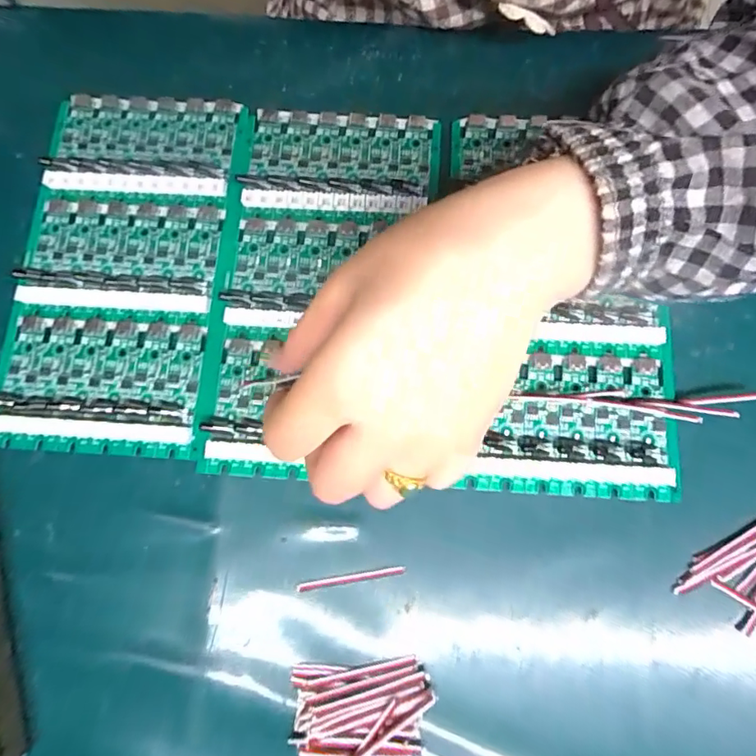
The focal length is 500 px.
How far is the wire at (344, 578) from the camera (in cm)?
22.2
